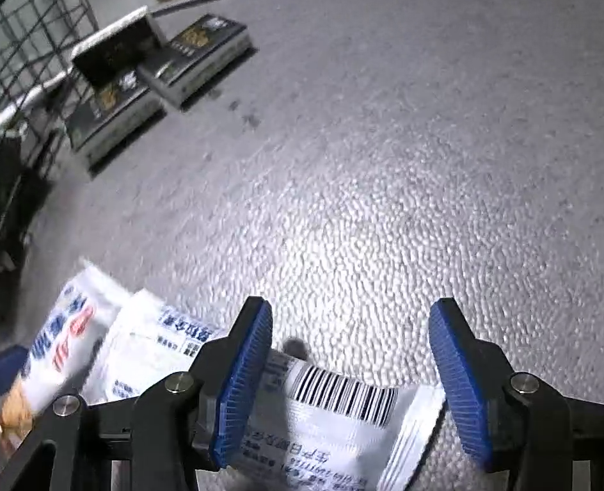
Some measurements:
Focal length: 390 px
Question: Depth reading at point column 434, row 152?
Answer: Approx. 163 mm

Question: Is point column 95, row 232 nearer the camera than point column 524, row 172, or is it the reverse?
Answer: Point column 524, row 172

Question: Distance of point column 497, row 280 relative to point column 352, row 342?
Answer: Approx. 58 mm

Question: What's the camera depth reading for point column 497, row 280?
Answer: Approx. 132 mm

